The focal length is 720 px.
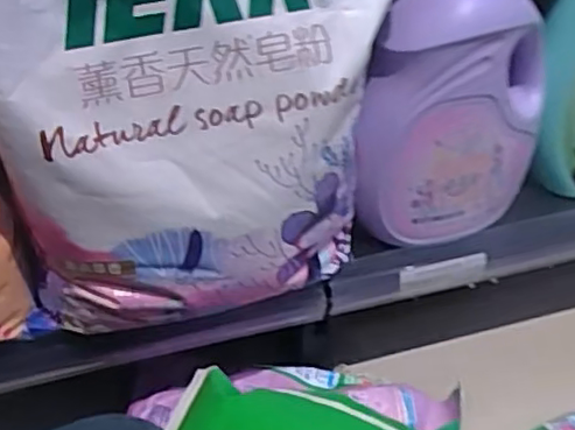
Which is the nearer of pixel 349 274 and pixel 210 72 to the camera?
pixel 210 72

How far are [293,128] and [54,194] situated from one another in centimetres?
17.4

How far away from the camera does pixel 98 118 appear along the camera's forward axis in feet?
1.557

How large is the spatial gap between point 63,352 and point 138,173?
0.678ft

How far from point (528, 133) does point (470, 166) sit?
80 millimetres

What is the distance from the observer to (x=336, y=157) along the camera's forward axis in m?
0.562

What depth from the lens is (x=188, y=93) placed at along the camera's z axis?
1.611 feet

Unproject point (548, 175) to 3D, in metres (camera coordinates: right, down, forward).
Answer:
(0.265, -0.041, 0.760)

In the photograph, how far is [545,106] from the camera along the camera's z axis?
2.322 ft

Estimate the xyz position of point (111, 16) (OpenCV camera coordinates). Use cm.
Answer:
(-11.6, -13.0, 46.1)

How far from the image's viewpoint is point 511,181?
0.712 metres

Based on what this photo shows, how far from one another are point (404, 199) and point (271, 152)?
0.189 meters

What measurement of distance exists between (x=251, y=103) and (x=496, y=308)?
503mm

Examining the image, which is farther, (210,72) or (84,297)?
(84,297)

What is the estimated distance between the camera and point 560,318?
0.893m

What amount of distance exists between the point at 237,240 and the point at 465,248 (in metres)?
0.264

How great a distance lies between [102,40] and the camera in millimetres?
462

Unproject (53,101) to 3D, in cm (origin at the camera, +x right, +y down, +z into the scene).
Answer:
(-15.1, -7.3, 45.4)

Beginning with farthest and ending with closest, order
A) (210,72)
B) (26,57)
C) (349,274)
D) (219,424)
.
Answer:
(349,274) > (210,72) > (26,57) > (219,424)

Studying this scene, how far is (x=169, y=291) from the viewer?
0.556 meters

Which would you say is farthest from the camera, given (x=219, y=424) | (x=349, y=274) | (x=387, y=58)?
(x=349, y=274)

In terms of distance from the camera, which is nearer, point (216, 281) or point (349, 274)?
point (216, 281)

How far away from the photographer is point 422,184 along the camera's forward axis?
2.155 ft
